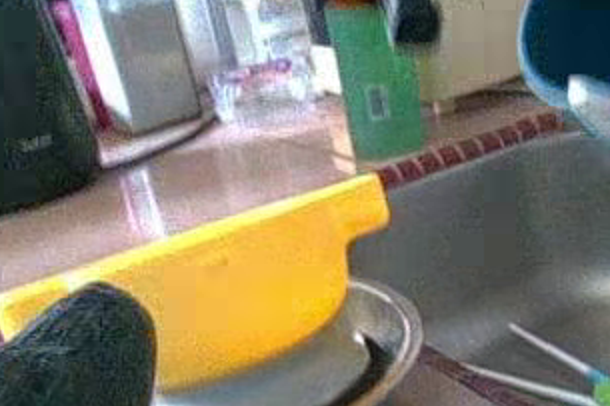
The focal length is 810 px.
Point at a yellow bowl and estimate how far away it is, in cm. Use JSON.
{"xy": [239, 289], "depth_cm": 25.9}
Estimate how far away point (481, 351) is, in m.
0.605
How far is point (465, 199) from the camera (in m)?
0.606
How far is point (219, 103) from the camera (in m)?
0.835
